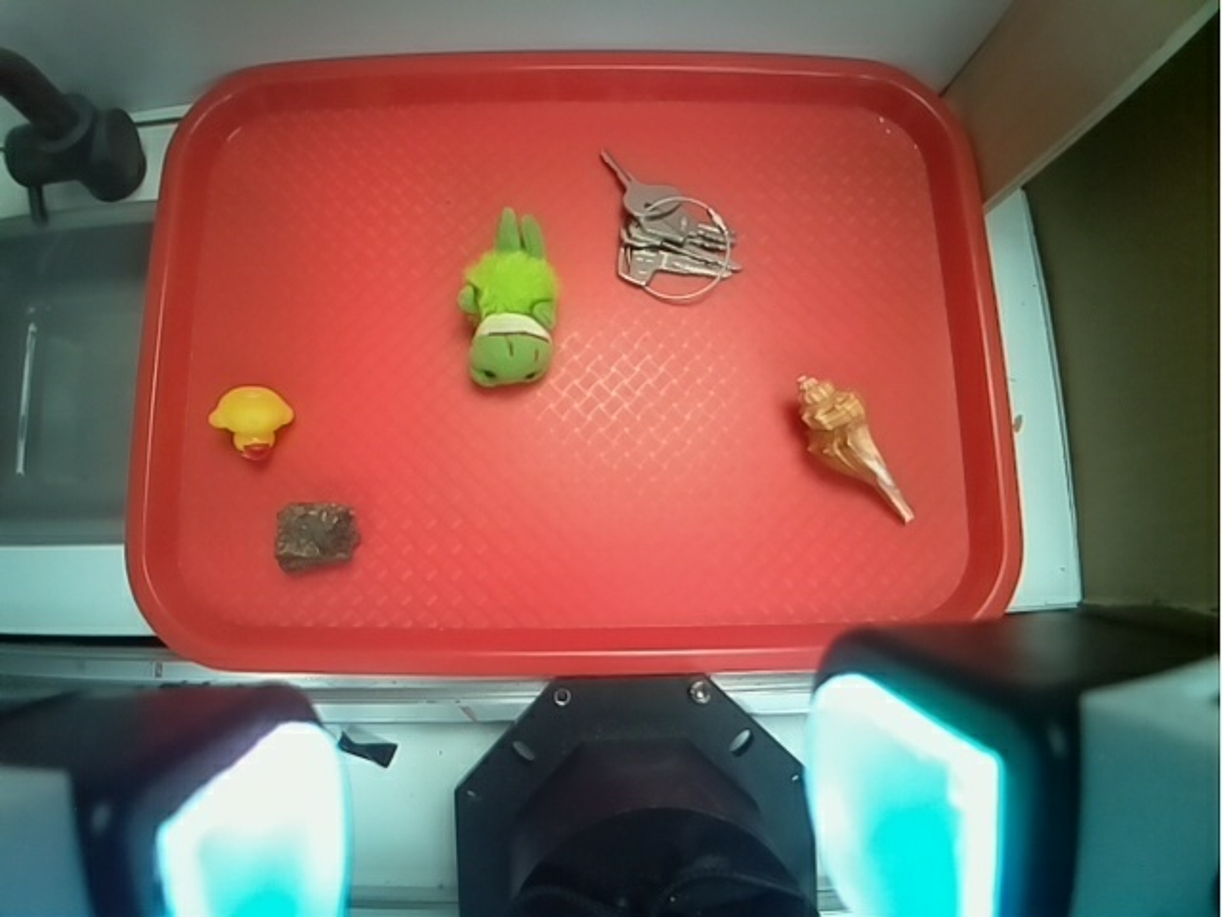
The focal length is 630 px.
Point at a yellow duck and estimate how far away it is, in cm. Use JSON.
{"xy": [251, 419], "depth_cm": 26.8}
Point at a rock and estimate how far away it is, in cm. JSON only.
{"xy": [316, 537], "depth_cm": 26.1}
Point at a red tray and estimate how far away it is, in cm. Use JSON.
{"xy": [575, 612], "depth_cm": 28.0}
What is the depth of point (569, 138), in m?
0.305
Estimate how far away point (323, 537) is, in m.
0.262
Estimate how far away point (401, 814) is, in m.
0.274
